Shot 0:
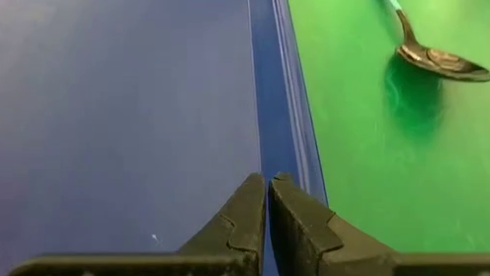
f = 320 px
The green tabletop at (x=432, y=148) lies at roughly 176 mm from the camera.
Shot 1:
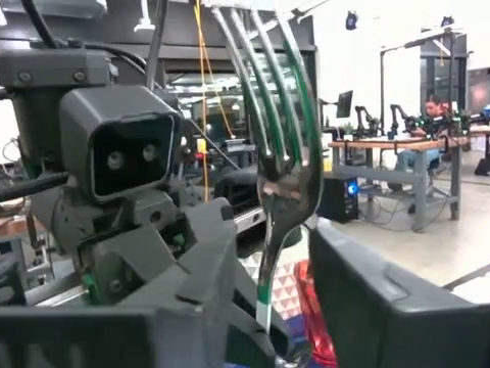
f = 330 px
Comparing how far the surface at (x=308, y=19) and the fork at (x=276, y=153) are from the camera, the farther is the surface at (x=308, y=19).
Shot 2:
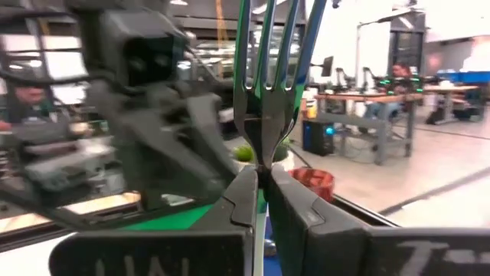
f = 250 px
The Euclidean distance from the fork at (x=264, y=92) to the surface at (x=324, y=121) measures 3572 mm.
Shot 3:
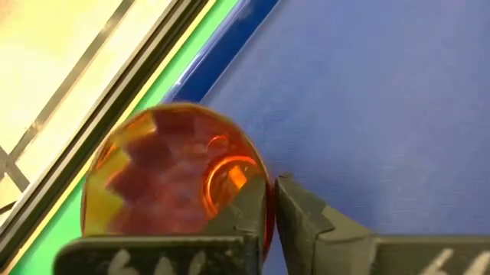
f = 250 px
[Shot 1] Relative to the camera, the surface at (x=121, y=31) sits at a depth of 4058 mm.
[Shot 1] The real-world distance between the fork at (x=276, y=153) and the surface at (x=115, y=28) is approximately 4645 mm.
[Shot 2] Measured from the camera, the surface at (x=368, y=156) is 3276 mm away.
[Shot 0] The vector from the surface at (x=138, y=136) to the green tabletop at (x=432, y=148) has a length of 157 mm.
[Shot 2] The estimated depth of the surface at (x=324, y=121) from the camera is 3489 mm.
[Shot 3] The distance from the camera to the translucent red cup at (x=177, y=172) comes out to 122 mm.
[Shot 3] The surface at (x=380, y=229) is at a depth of 190 mm.
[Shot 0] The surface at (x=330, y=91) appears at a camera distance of 191 mm.
